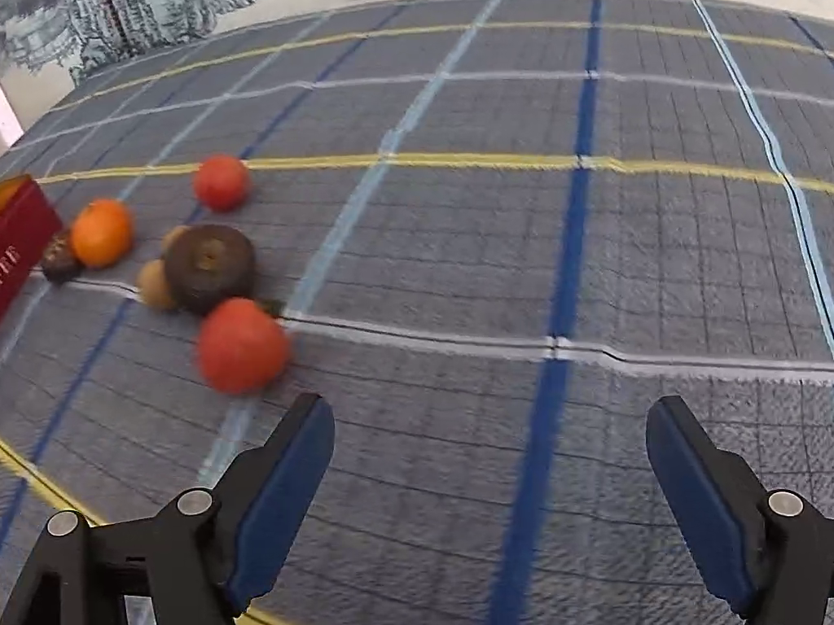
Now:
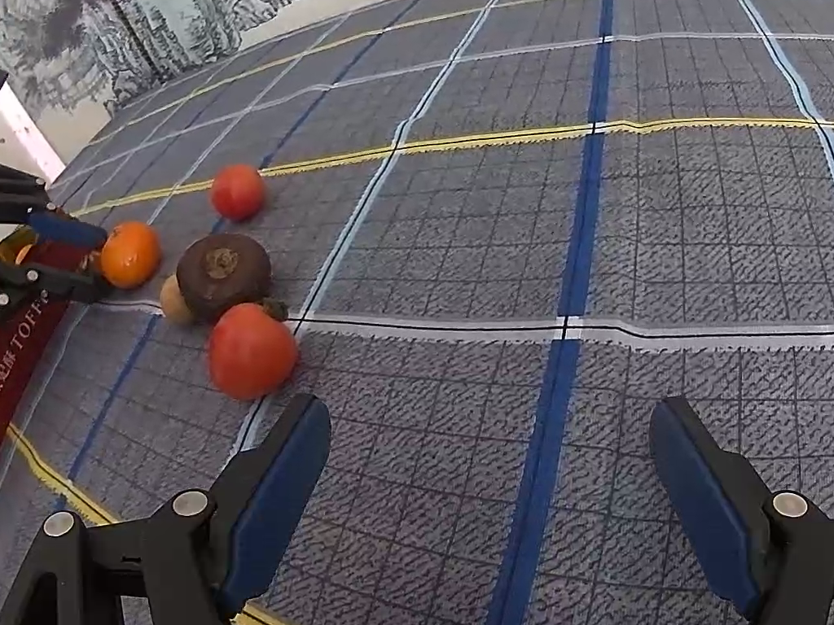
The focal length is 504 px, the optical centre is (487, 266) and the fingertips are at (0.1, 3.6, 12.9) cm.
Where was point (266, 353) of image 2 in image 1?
[259, 350]
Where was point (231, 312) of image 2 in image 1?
[223, 306]
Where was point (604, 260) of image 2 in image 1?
[589, 287]
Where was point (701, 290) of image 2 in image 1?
[676, 322]
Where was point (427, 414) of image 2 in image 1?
[422, 420]
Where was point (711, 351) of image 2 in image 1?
[685, 377]
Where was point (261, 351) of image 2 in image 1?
[253, 347]
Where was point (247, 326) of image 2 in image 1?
[240, 322]
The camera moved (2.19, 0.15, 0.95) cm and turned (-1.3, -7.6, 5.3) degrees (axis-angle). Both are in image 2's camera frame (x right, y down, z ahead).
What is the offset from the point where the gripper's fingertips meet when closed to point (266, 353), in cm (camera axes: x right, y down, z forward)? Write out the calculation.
Same point in image 1: (259, 350)
Lens distortion: noticeable, but triangulation still works here
Corrected for the turn = (259, 350) rotated by (1.3, 7.6, -5.3) degrees = (344, 351)
Shift in x = 344 - 266 = 78 px
Pixels from centre = 344 - 487 = -143 px
Depth = (focal length * move right - pixels from centre * move ahead) / shift = (504 * 2.19 - (-143) * 0.95) / 78 = (1103.76 - (-135.85)) / 78 = 1239.61 / 78 = 15.9 cm
Right of the camera ≈ -7.6 cm
Down from the camera ≈ 3.0 cm
From the fingertips = (right, down, depth) - fingertips = (-7.6, 3.0, 15.9) - (0.1, 3.6, 12.9) = (-7.7, -0.6, 3.0) cm
Between the fingers? no
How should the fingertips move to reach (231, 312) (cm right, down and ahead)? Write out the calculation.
Same point in image 1: (223, 306)
Lens distortion: noticeable, but triangulation still works here
Corrected for the turn = (223, 306) rotated by (1.3, 7.6, -5.3) degrees = (307, 312)
Shift in x = 307 - 231 = 76 px
Pixels from centre = 307 - 487 = -180 px
Depth = (focal length * move right - pixels from centre * move ahead) / shift = (504 * 2.19 - (-180) * 0.95) / 76 = (1103.76 - (-171)) / 76 = 1274.76 / 76 = 16.8 cm
Right of the camera ≈ -9.5 cm
Down from the camera ≈ 1.7 cm
From the fingertips = (right, down, depth) - fingertips = (-9.5, 1.7, 16.8) - (0.1, 3.6, 12.9) = (-9.6, -1.9, 3.9) cm
Between the fingers? no
